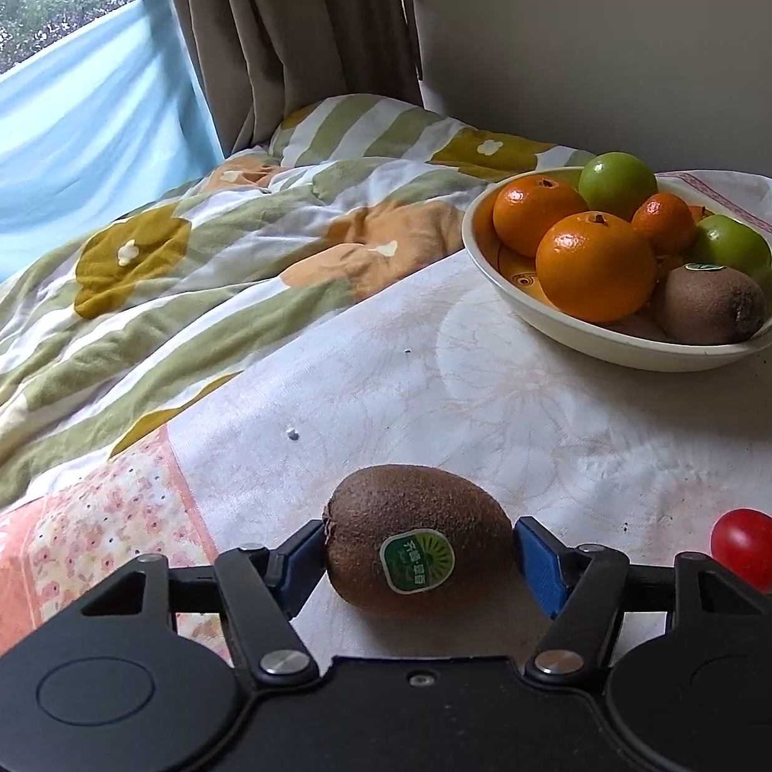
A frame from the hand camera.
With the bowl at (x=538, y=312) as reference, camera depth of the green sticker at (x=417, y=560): closer.
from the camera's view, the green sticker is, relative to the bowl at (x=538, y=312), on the left.
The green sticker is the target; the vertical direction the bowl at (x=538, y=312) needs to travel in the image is down.
